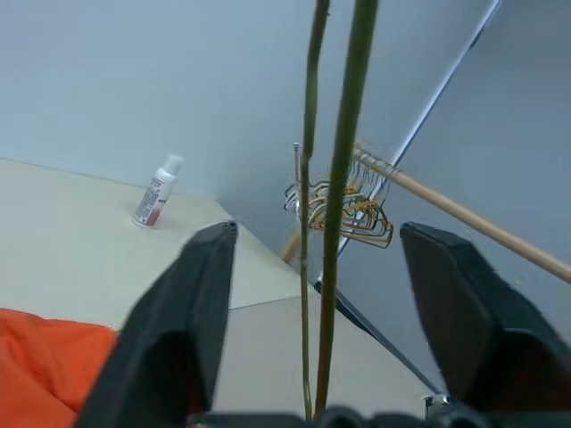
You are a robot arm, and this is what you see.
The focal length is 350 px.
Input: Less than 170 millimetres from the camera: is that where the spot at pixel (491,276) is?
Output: Yes.
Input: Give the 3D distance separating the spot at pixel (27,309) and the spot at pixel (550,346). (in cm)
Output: 43.2 centimetres.
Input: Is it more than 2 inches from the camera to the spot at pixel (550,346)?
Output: Yes.
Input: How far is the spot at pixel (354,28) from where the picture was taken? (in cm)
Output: 6.6 centimetres.
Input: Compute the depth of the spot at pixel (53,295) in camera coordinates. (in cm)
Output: 38.6 centimetres.
